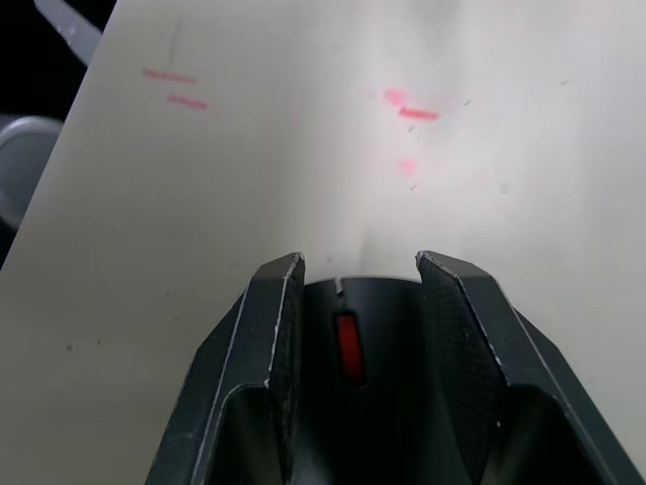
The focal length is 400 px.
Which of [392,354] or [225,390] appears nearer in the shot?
[225,390]

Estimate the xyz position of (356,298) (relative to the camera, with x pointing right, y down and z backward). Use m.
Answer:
(0.008, 0.015, -0.098)

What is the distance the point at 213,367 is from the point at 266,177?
0.277 ft

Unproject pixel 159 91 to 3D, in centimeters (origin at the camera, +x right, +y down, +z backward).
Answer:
(-6.2, -5.6, -14.8)

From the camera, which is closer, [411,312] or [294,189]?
[411,312]

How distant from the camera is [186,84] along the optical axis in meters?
0.15

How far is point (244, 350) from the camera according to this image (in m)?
0.06

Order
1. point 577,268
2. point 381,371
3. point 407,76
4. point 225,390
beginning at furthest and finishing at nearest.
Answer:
point 407,76
point 577,268
point 381,371
point 225,390

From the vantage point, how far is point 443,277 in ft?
0.27

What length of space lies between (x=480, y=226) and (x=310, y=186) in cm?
5.7

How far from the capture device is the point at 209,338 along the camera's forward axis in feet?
0.21

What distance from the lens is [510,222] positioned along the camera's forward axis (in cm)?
12.7

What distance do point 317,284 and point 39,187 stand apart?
0.359 feet

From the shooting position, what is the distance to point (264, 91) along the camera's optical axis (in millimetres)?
146

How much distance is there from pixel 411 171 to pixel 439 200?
0.046ft

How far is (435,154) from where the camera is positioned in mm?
136

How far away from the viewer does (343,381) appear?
91 mm
